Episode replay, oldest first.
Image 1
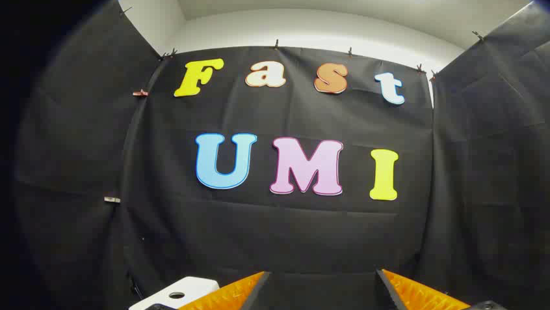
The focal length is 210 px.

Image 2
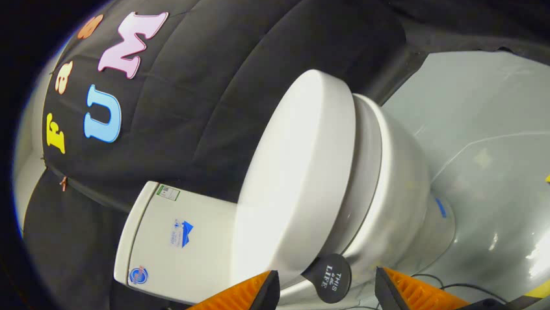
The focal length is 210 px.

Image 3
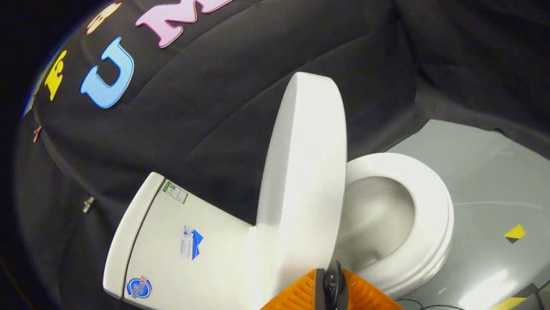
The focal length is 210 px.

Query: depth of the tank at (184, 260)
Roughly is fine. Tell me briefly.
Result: 34 centimetres or so.
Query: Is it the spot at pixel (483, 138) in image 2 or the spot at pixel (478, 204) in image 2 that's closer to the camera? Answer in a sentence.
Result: The spot at pixel (478, 204) in image 2 is nearer.
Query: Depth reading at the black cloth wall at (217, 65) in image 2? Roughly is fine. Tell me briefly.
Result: 72 centimetres or so.
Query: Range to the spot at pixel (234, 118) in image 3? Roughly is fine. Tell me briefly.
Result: About 79 centimetres.
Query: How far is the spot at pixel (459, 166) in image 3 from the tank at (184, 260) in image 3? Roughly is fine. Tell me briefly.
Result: 93 centimetres
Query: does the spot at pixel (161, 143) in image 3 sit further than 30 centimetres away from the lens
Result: Yes.
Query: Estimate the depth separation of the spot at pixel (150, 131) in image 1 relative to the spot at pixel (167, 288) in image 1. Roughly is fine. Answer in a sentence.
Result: Depth difference is 62 centimetres.
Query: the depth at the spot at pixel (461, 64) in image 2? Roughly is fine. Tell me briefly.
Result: 48 centimetres from the camera.
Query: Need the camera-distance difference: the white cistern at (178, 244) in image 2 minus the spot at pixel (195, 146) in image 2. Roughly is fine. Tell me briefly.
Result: Estimated -47 centimetres.
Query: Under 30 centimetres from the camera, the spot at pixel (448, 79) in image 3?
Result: No.
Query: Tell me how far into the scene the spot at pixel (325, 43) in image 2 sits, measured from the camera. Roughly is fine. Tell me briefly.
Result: Maybe 70 centimetres.
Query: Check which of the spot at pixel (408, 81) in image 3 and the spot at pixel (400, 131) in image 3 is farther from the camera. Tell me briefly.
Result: Farther: the spot at pixel (400, 131) in image 3
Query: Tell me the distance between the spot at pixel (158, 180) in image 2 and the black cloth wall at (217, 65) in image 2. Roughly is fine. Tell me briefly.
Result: Straight line: 68 centimetres.
